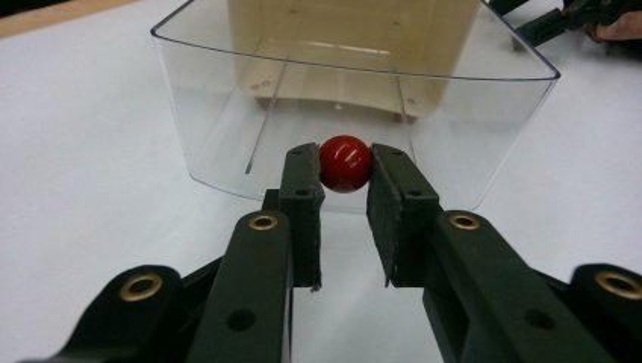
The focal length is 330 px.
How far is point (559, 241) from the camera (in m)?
0.170
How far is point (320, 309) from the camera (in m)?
0.138
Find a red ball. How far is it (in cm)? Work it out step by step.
Location: (344, 152)
Edges: (345, 135), (345, 192)
Size in the image = 192 - 135 = 57 px
Real size: about 1.8 cm
Depth = focal length * real size / size in the image = 330 * 1.8 / 57 = 10.4 cm
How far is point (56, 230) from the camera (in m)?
0.152
